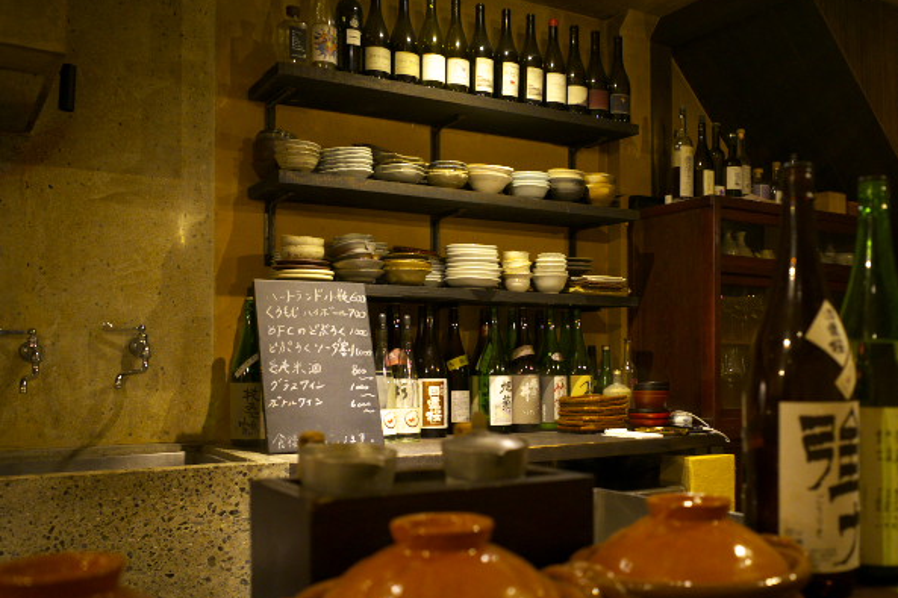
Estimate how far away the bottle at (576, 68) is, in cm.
273.8
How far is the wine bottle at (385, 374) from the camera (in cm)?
244.0
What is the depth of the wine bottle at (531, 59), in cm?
272.4
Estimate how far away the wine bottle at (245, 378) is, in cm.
232.5
